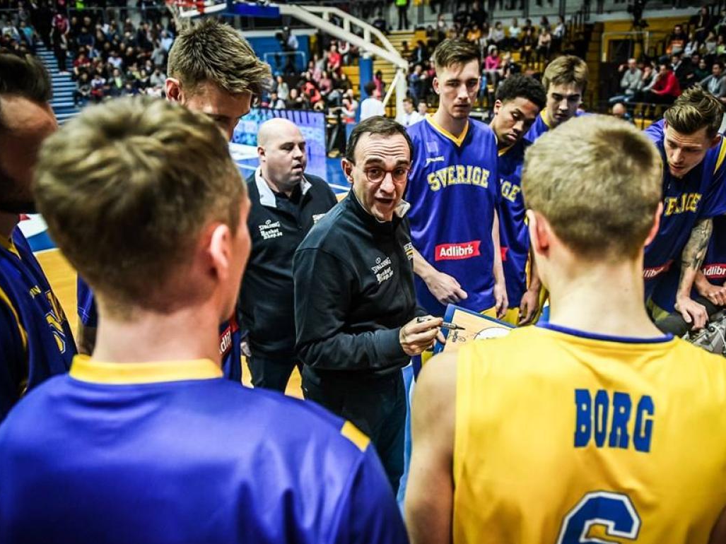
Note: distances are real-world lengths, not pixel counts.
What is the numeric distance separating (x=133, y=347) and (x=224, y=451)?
0.25 metres

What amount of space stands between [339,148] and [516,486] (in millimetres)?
15295

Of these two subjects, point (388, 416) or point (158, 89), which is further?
point (158, 89)

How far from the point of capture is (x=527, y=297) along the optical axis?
4.19 metres

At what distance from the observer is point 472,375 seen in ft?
3.91

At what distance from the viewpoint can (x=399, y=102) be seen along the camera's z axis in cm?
1605

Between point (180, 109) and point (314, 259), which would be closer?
point (180, 109)

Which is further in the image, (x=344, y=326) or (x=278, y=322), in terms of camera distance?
(x=278, y=322)

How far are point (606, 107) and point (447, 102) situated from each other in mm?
12783

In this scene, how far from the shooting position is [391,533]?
39.5 inches

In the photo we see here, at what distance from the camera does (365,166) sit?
8.60 feet

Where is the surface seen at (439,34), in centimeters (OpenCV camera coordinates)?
(271, -840, 2099)

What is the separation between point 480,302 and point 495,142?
1039 mm

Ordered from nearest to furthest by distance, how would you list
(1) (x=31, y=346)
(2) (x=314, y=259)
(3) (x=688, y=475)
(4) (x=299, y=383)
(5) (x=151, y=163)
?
1. (5) (x=151, y=163)
2. (3) (x=688, y=475)
3. (1) (x=31, y=346)
4. (2) (x=314, y=259)
5. (4) (x=299, y=383)

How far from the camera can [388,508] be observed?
3.30ft

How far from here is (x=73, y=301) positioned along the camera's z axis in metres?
6.80

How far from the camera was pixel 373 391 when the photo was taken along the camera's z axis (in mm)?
2624

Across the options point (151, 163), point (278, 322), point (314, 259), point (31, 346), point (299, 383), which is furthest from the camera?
point (299, 383)

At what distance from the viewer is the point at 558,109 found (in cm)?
456

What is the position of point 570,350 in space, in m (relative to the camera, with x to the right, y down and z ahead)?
(0.42, 0.16, 1.19)

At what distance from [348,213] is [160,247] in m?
1.58

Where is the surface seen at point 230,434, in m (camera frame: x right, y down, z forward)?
(-0.21, 0.26, 0.95)

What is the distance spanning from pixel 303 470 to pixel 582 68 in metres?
4.38
